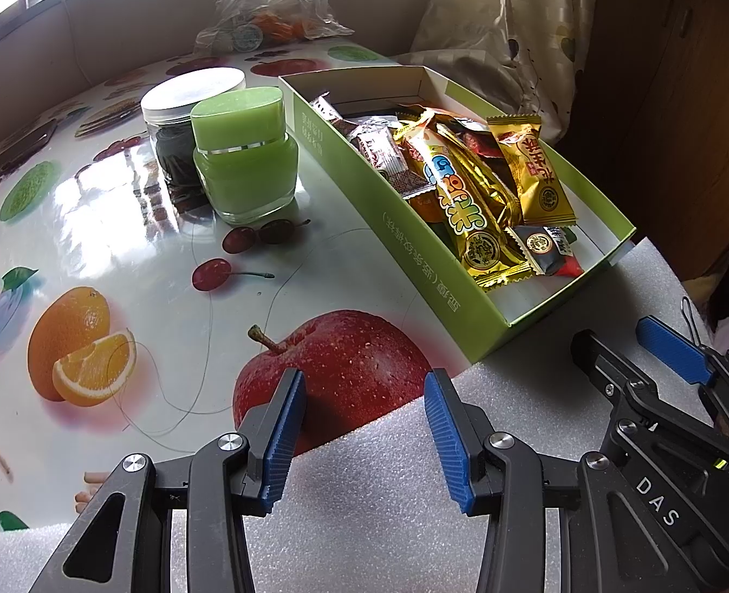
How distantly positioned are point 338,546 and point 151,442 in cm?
8.2

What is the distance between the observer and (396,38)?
0.584 meters

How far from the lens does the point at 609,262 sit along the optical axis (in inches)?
6.19

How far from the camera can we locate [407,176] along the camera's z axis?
6.80 inches

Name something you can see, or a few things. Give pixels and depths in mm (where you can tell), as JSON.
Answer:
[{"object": "white-lidded clear jar", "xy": [180, 124]}, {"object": "clear plastic bag", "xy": [267, 0]}, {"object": "green jar", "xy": [242, 162], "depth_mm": 137}, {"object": "green open box", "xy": [418, 259], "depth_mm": 148}, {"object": "long gold bar", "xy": [466, 212], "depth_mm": 156}, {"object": "gold pillow pack", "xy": [533, 169], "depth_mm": 167}]

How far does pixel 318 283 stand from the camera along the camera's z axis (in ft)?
0.512

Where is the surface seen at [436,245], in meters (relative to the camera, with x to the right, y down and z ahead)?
(0.029, -0.020, 0.131)

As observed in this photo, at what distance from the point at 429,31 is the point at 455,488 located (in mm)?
792

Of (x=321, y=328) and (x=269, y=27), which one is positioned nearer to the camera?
(x=321, y=328)

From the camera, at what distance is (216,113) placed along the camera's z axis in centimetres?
12.4

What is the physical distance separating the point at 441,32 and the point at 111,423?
0.817 m

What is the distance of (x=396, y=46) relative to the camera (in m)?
0.600

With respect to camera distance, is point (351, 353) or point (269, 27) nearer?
point (351, 353)

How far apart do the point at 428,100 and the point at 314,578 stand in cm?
35.9

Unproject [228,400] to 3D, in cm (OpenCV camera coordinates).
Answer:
(-5.4, 4.1, 12.1)

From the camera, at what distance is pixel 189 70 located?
33.4cm

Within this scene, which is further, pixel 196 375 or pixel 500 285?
pixel 500 285

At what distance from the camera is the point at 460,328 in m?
0.138
